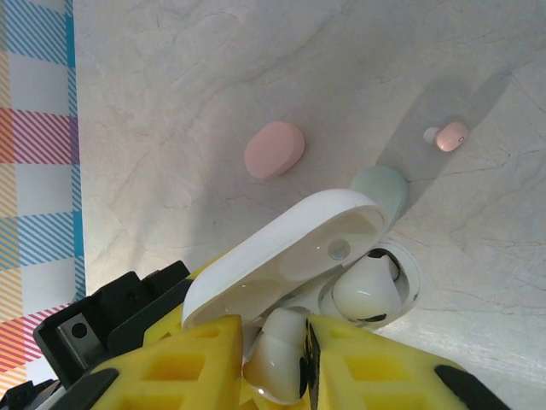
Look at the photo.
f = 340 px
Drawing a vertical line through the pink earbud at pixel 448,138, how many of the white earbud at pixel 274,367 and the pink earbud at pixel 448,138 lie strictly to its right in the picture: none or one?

none

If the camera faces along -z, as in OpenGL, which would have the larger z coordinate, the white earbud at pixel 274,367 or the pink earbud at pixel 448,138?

the white earbud

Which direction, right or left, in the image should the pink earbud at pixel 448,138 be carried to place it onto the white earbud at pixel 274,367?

left

